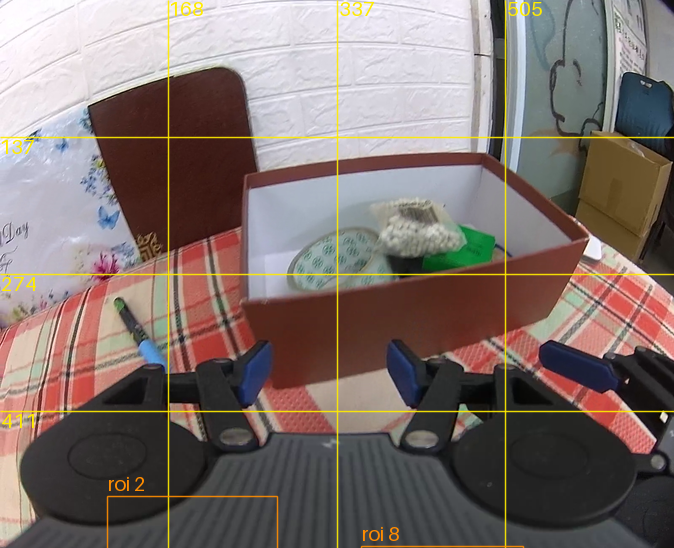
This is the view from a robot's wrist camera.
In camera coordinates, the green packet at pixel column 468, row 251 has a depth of 262 millimetres.
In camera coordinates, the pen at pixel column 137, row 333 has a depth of 275 millimetres.
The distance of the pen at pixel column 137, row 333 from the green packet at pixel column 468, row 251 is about 330 millimetres.
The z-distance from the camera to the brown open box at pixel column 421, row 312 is 198 millimetres.
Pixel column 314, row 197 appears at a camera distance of 326 millimetres.
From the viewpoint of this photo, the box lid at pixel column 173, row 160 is 361 millimetres away.
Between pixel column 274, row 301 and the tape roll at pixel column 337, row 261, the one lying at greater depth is the tape roll at pixel column 337, row 261.
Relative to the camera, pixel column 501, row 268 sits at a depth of 185 millimetres.
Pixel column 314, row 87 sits 414 millimetres from the camera.
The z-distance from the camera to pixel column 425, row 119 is 528 millimetres.
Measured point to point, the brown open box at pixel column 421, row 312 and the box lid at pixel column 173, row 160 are 356 millimetres apart.
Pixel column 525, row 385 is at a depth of 76 millimetres.
